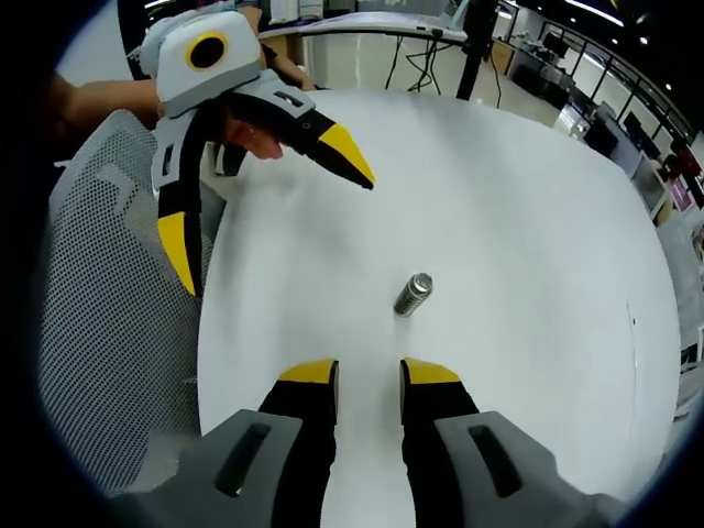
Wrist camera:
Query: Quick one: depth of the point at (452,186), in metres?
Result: 0.244
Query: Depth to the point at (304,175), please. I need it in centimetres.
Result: 24.6
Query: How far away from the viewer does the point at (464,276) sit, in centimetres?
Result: 19.3
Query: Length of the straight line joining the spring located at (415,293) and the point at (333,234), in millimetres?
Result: 104
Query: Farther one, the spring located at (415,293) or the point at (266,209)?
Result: point at (266,209)
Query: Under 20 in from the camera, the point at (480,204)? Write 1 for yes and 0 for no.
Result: 1
